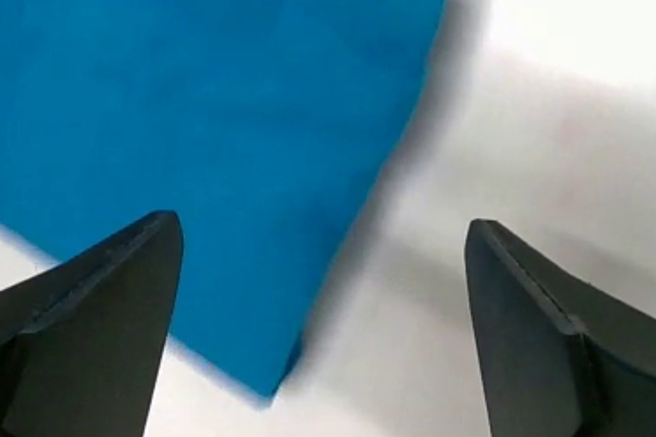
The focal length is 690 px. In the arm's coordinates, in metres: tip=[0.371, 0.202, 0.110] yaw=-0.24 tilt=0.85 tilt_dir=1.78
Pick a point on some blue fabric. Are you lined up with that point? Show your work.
Blue fabric: pixel (201, 13)
Where the gripper would land if lowered vertically: (458, 173)
Gap right in the picture ≈ -0.098 m
Gap up in the picture ≈ 0.054 m
Picture right, in the arm's axes = (cos(yaw), sin(yaw)) = (cos(-0.24), sin(-0.24)) = (0.971, -0.238)
Picture up, in the arm's axes = (-sin(yaw), cos(yaw)) = (0.238, 0.971)
Move = gap right * picture right + gap up * picture up = -0.098 * (0.971, -0.238) + 0.054 * (0.238, 0.971) = (-0.082, 0.076) m
Target = tip + move = (0.371, 0.202) + (-0.082, 0.076) = (0.289, 0.278) m
Length of the move = sqrt((-0.082)^2 + 0.076^2) = 0.112 m
Lined up (within 0.02 m)? 0.112 >= 0.02, so no
